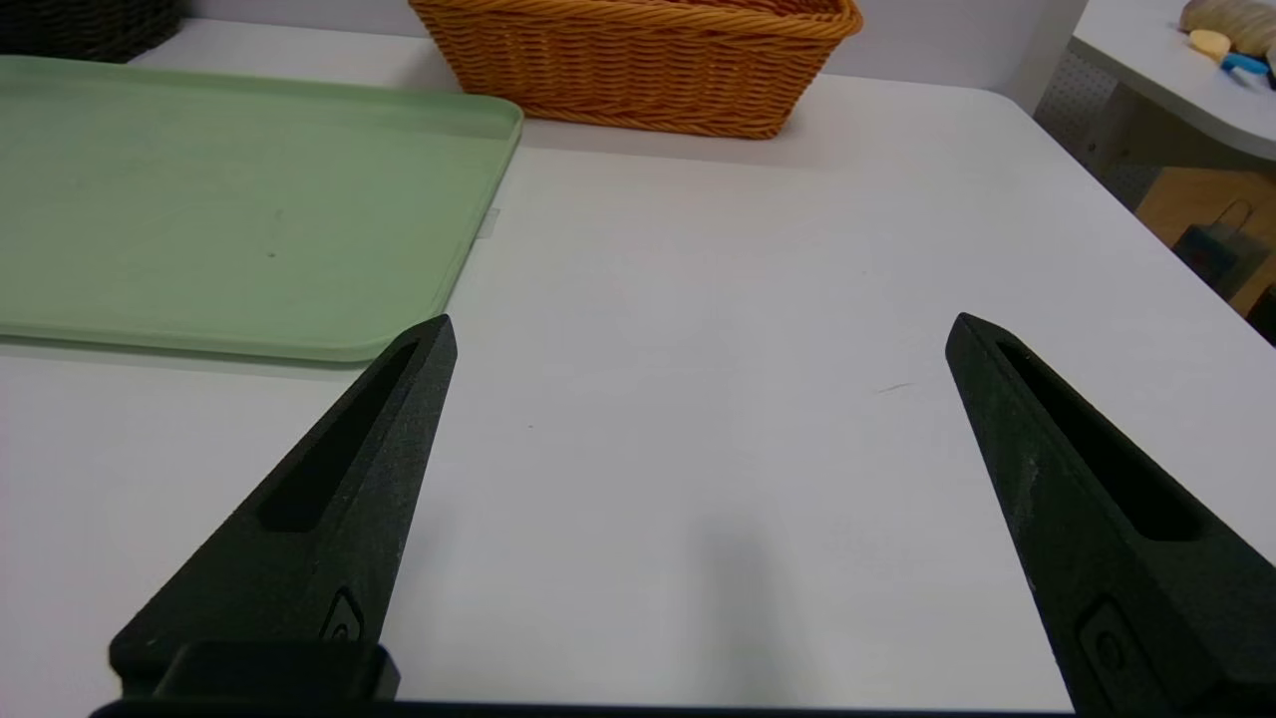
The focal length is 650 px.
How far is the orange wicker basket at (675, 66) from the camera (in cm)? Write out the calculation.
Actual span ≈ 24.1 cm
Opposite edges: (453, 69), (818, 69)
Apparent span = 818 − 453 = 365 px
Depth = focal length × actual span / apparent span = 650 × 24.1 / 365 = 42.9 cm
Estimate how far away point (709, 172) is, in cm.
41.4
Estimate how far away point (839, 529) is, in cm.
22.1
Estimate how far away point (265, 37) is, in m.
0.55
